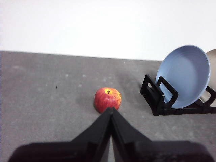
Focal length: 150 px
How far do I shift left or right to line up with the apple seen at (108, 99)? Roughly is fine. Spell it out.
left: seven millimetres
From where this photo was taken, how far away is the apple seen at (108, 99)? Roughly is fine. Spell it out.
three hundred ninety-eight millimetres
